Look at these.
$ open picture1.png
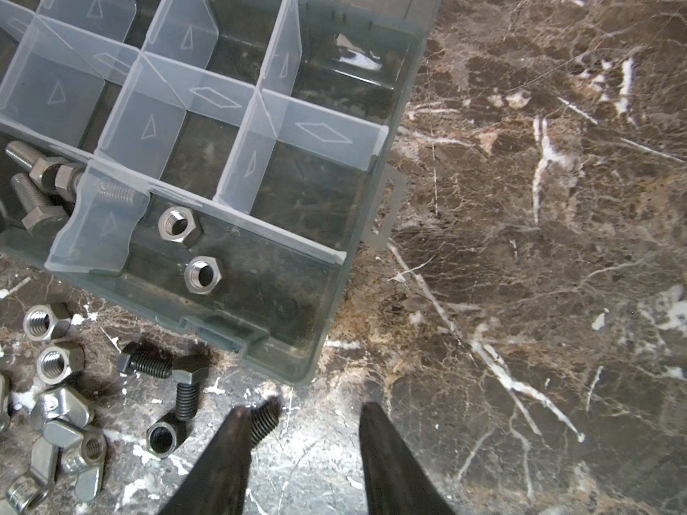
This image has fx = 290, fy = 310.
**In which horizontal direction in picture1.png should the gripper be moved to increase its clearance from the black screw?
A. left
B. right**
B.

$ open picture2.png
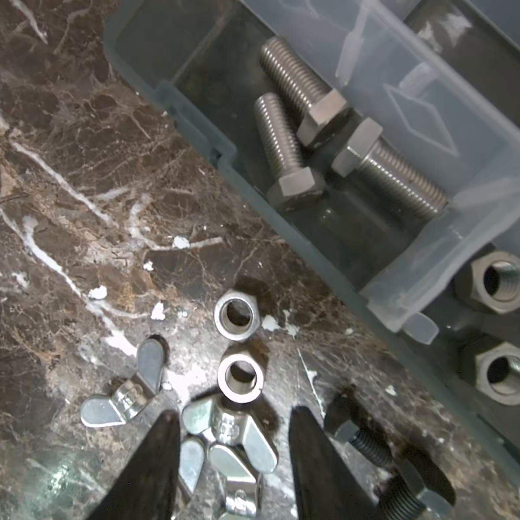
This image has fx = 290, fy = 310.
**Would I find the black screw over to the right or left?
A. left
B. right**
B.

